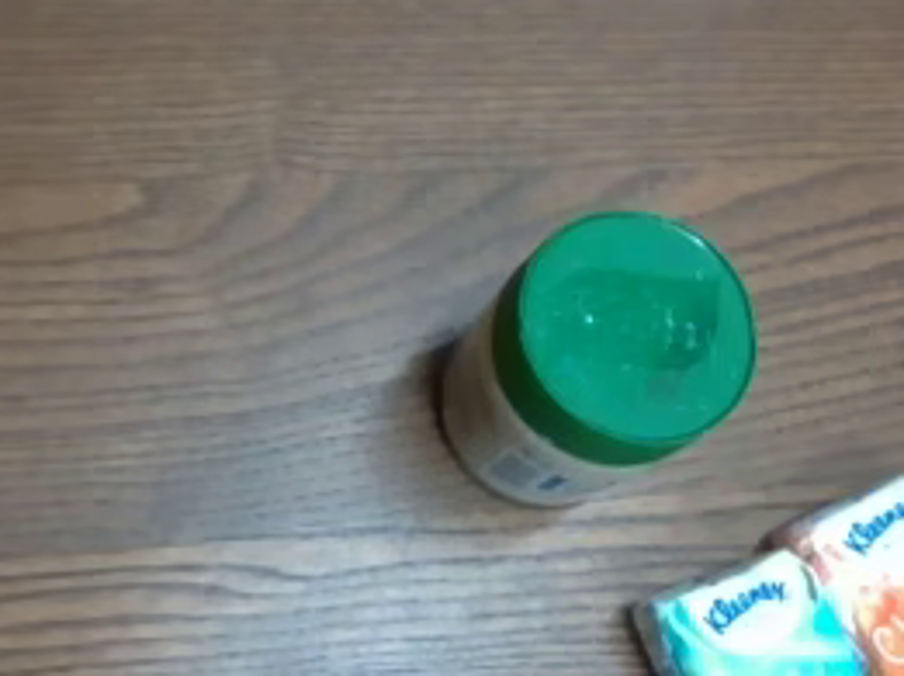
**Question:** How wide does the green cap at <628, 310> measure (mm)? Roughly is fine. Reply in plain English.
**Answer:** I'd put it at 69 millimetres.

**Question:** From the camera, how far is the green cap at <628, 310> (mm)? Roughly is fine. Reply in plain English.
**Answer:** The green cap at <628, 310> sits about 292 millimetres away.

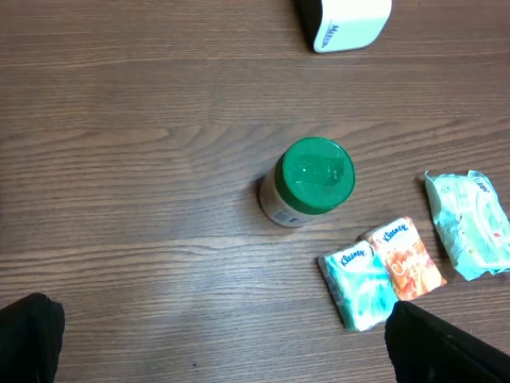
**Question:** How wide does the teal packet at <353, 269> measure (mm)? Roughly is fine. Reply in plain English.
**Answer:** I'd put it at 56 millimetres.

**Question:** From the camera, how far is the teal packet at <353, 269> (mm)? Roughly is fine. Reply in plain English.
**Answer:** The teal packet at <353, 269> sits about 329 millimetres away.

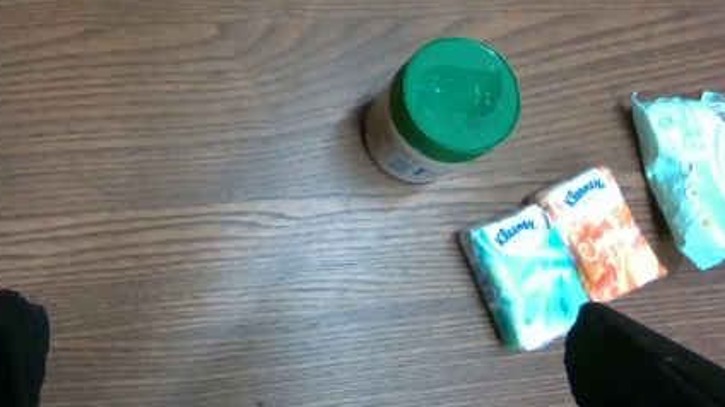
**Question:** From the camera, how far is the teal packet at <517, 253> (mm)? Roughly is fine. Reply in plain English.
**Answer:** The teal packet at <517, 253> sits about 328 millimetres away.

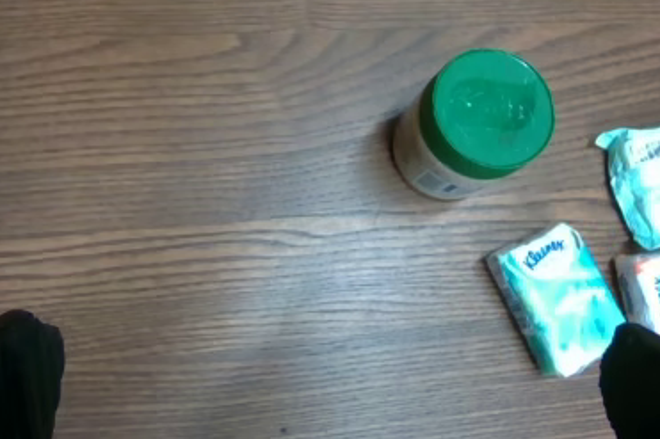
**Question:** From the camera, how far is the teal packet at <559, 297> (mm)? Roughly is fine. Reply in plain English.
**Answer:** The teal packet at <559, 297> sits about 325 millimetres away.

